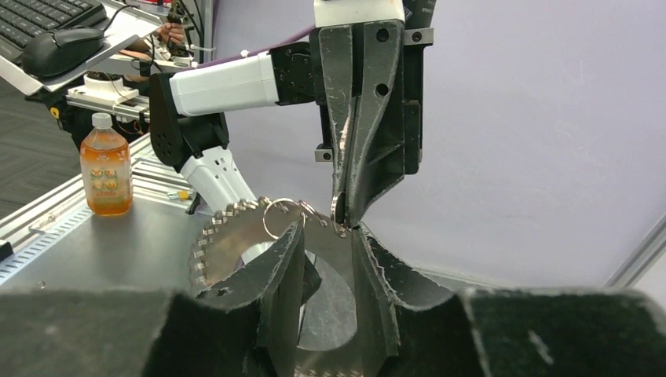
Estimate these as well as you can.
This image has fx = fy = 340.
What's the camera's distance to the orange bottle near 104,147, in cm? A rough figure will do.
63 cm
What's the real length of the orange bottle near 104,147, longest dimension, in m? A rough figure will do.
0.20 m
